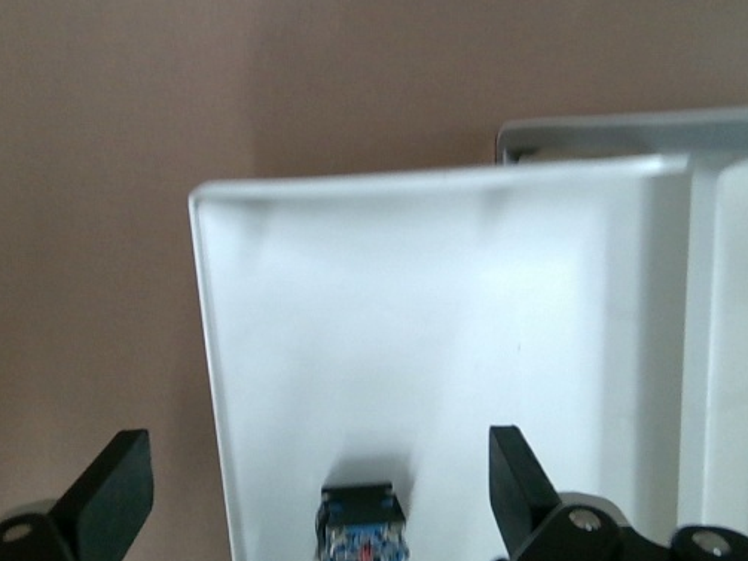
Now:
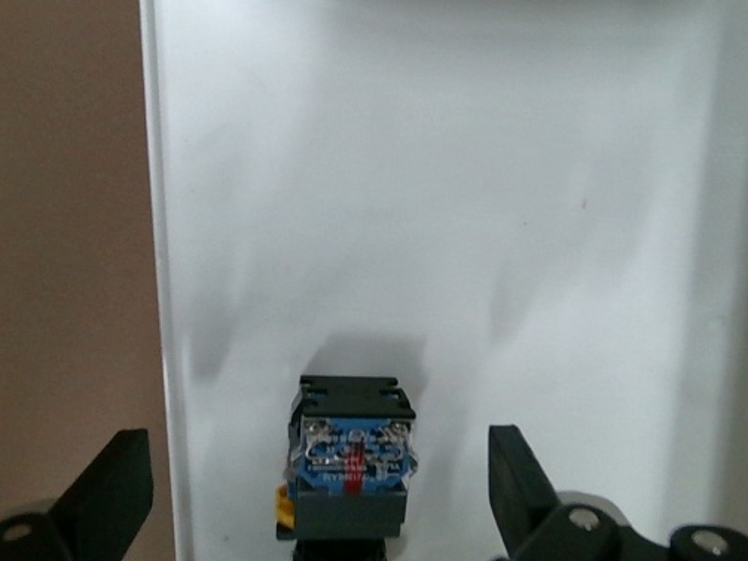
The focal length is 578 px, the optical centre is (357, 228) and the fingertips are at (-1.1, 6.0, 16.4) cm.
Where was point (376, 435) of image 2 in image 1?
[379, 535]
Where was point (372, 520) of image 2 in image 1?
out of view
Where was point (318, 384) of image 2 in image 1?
[335, 495]
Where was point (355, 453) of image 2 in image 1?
[365, 549]
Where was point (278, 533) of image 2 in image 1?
out of view
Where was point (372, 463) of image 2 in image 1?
[377, 556]
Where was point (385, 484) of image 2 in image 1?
out of view
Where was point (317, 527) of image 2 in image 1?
out of view
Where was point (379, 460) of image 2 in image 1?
[382, 553]
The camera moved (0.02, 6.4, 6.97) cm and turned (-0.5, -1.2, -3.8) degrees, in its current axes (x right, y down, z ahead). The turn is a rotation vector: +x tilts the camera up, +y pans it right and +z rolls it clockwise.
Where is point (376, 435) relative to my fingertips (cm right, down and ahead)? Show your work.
In image 1: (379, 535)
Lens distortion: small
Corrected for the turn = (379, 535) rotated by (0.5, 1.2, 3.8) degrees = (371, 530)
Parallax in y = 530 - 435 = 95 px
Pixels from centre = 530 - 228 = 302 px
Depth = (focal length × move down - pixels from centre × move ahead) / parallax = (578 × 6.4 - 302 × 6.97) / 95 = (3699.2 - 2104.94) / 95 = 1594.26 / 95 = 16.8 cm
Right of the camera = (x - centre x) × depth / focal length = (376 - 357) × 16.8 / 578 = 0.6 cm
Down from the camera = (y - centre y) × depth / focal length = (435 - 228) × 16.8 / 578 = 6.0 cm
From the fingertips = (right, down, depth) - fingertips = (0.6, 6.0, 16.8) - (-1.1, 6.0, 16.4) = (1.7, 0.0, 0.4) cm
Between the fingers? yes
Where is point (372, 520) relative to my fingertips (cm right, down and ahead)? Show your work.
In image 1: out of view, so can't triangulate
Depth by eye ≈ 16.8 cm
Right of the camera = (x - centre x) × depth / focal length = (372 - 357) × 16.8 / 578 = 0.4 cm
Down from the camera = (y - centre y) × depth / focal length = (520 - 228) × 16.8 / 578 = 8.5 cm
From the fingertips = (right, down, depth) - fingertips = (0.4, 8.5, 16.8) - (-1.1, 6.0, 16.4) = (1.5, 2.5, 0.4) cm
Between the fingers? no
